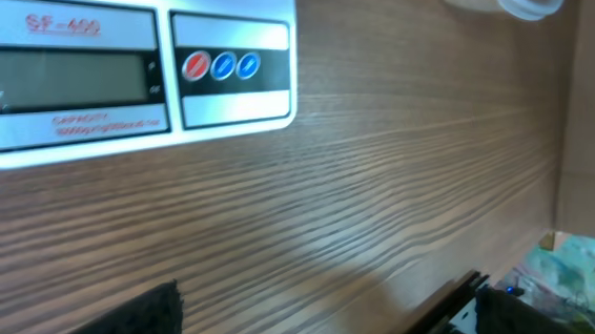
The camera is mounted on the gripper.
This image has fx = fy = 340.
(1) Is the scale @ [141, 70] to the gripper's left or to its right? Reply in plain English.
Solution: It's left for the scale @ [141, 70].
(2) Is the display @ [47, 78] to the gripper's left or to its right? Reply in plain English.
Solution: It's left for the display @ [47, 78].
(3) how far ahead along the gripper direction is the scale @ [141, 70]
Reply in plain English.
Solution: Something like 3.4 in.
(4) Please tell me the depth of the display @ [47, 78] as seen from the camera. Reply in plain English.
Solution: Close to 5.1 in.
(5) My camera shows the display @ [47, 78]; should I move up or down in this frame to point straight at it? Reply in plain English.
Solution: That's a move up.
